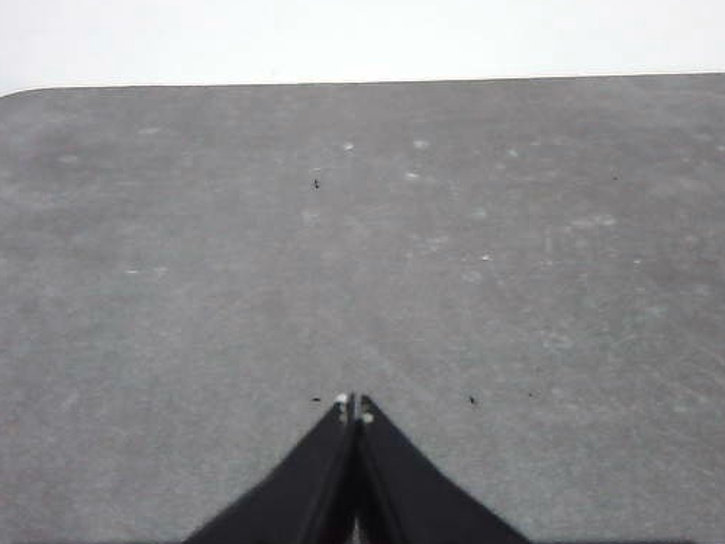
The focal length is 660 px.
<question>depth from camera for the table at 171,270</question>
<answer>16.1 in</answer>
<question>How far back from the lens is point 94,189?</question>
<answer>20.1 in</answer>
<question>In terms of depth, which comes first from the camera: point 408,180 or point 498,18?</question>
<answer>Point 408,180</answer>
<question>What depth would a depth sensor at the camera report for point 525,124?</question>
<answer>24.9 in</answer>
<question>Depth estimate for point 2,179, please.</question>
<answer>20.9 in</answer>
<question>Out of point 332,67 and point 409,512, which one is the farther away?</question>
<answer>Point 332,67</answer>
